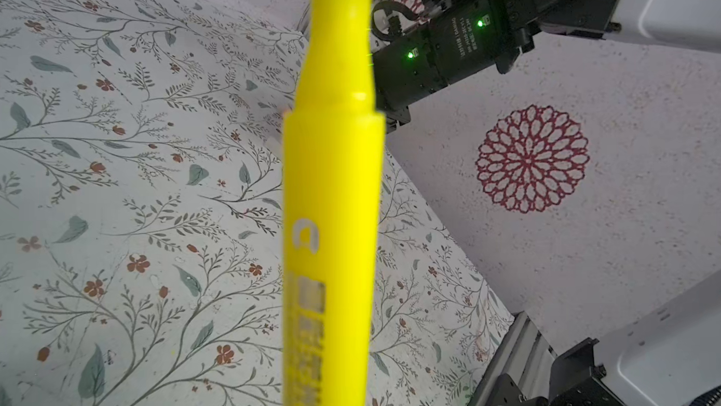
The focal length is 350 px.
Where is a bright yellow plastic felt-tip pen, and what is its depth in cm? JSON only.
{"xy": [335, 126], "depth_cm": 4.7}
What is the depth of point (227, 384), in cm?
26.7
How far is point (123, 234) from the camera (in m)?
0.28
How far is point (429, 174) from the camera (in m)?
0.72
